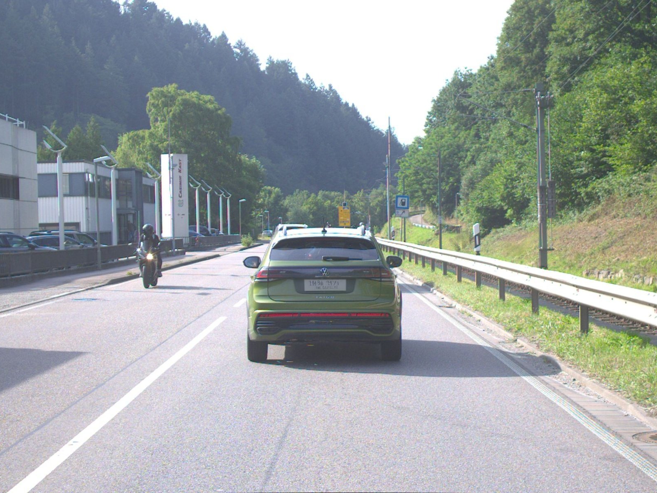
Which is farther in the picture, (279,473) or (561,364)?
(561,364)

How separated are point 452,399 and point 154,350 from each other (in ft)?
19.8

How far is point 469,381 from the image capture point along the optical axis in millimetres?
14073

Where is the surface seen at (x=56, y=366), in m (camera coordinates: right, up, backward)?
(-2.98, -1.31, -15.47)

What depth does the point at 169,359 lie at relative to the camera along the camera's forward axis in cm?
1618

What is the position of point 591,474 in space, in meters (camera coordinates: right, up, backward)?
(1.66, -1.43, -8.87)

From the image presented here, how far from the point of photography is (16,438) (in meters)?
10.3

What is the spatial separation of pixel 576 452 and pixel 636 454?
42 cm

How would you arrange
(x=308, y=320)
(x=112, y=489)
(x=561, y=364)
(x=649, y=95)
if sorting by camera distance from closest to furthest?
(x=112, y=489)
(x=308, y=320)
(x=561, y=364)
(x=649, y=95)

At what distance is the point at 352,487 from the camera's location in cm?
840

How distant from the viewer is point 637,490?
8.34m

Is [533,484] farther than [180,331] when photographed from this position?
No

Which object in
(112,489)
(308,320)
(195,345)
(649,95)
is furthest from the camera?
(649,95)

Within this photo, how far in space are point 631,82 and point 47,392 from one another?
191 ft

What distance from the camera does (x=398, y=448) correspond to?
9.81 m

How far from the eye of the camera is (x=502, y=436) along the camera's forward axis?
34.1 feet

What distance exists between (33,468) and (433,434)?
307 centimetres

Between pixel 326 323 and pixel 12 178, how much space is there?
57.6m

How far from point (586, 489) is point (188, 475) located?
8.05ft

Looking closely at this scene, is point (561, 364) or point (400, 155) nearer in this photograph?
point (561, 364)

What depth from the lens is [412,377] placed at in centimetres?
1448

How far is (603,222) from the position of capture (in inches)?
2742

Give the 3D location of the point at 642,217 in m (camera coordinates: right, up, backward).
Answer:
(14.48, 1.33, -64.81)
